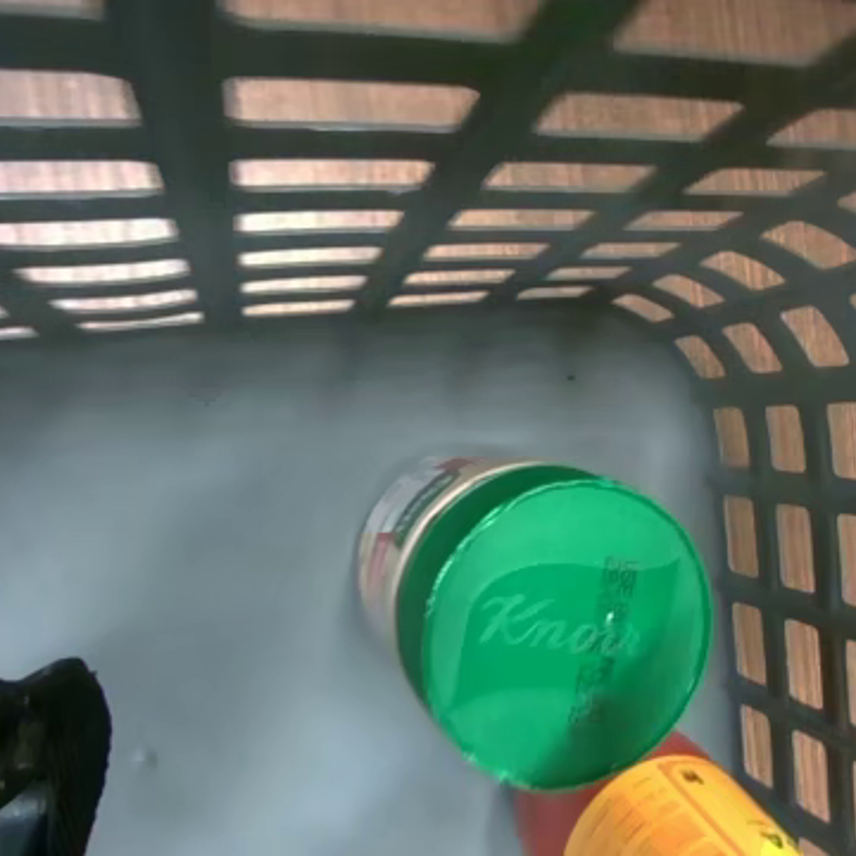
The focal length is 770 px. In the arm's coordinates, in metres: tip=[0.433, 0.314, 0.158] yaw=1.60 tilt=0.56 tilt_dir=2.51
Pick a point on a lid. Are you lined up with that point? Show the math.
Lid: at (567, 628)
Where the gripper would land: (423, 596)
Offset right in the image: about 0.028 m
Offset up in the image: about -0.008 m
Image right, in the arm's axes = (cos(yaw), sin(yaw)) = (cos(1.60), sin(1.60)) = (-0.029, 1.000)
Image up, in the arm's axes = (-sin(yaw), cos(yaw)) = (-1.000, -0.029)
Move = offset right * image right + offset up * image up = 0.028 * (-0.029, 1.000) + (-0.008) * (-1.000, -0.029) = (0.007, 0.028) m
Target = tip + move = (0.433, 0.314) + (0.007, 0.028) = (0.440, 0.342) m
Length of the move = sqrt(0.007^2 + 0.028^2) = 0.029 m
Lined up (within 0.02 m)? 0.029 >= 0.02, so no
